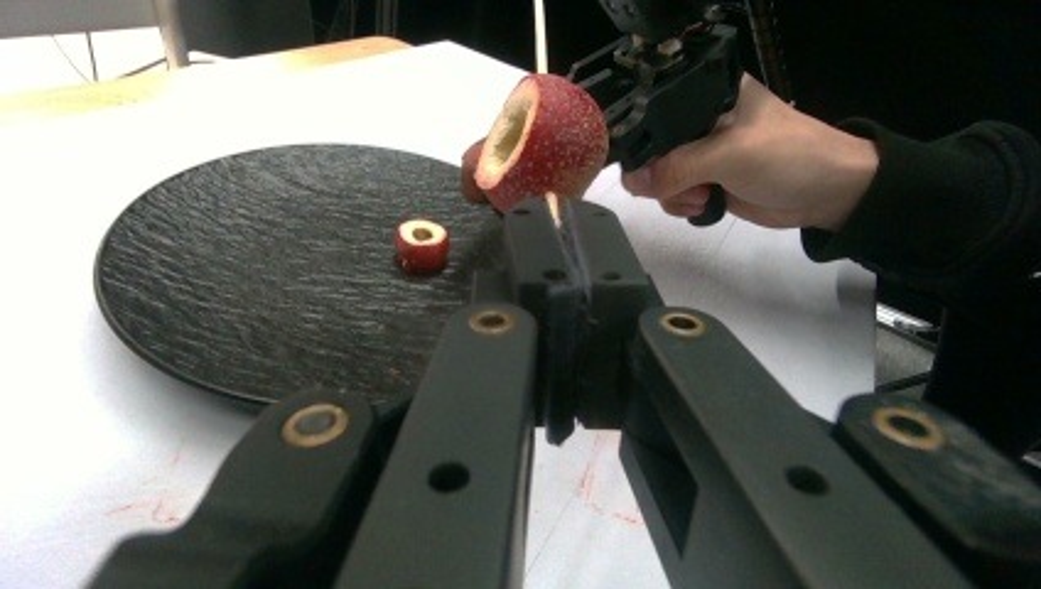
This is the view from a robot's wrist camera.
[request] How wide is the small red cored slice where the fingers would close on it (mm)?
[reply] approximately 26 mm
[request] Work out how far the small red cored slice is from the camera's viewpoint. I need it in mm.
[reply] approximately 266 mm
